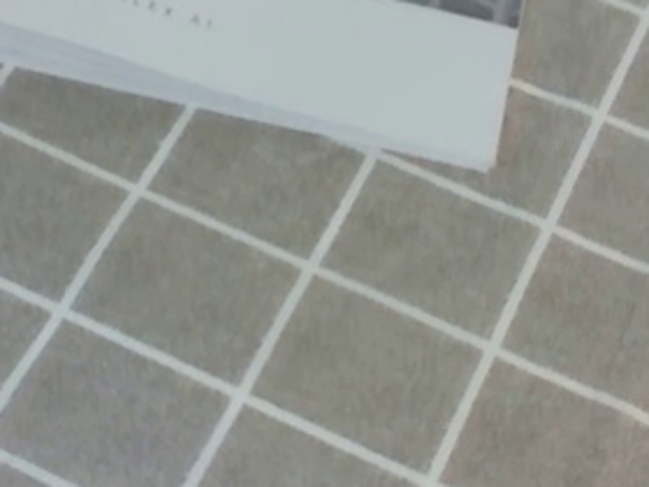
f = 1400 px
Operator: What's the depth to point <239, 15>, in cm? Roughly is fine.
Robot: About 38 centimetres.
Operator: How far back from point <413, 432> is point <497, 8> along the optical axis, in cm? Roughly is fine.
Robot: About 7 centimetres.
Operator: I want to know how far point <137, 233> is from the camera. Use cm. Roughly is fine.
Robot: About 35 centimetres.
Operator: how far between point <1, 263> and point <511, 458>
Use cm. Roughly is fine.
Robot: About 13 centimetres.
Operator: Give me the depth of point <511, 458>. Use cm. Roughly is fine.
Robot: About 33 centimetres.
